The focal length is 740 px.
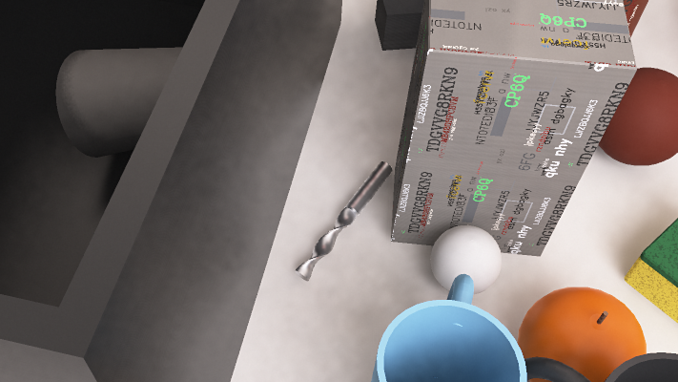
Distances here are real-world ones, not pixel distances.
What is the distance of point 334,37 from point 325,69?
0.102 ft

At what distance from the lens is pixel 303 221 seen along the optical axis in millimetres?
493

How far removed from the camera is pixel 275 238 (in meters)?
0.48

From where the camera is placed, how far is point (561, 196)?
432mm

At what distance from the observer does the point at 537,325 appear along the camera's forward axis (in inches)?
15.81

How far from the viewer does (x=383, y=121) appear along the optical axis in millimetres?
549

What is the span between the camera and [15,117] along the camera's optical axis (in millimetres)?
531

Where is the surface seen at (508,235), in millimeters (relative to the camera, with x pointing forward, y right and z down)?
(469, 106, 28)

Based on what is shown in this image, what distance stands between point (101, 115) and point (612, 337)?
323 mm

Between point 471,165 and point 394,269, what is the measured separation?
94 millimetres

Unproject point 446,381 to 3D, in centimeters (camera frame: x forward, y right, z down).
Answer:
(40.9, 5.9, 10.5)

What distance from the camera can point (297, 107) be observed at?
472 mm

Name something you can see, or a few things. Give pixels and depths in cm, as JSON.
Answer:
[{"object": "block", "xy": [400, 14], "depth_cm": 56.7}, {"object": "mug", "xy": [443, 378], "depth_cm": 40.8}, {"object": "ball", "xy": [650, 119], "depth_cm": 48.5}]

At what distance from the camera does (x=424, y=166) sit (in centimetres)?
42.1

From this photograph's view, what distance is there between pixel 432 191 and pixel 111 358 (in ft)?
0.84
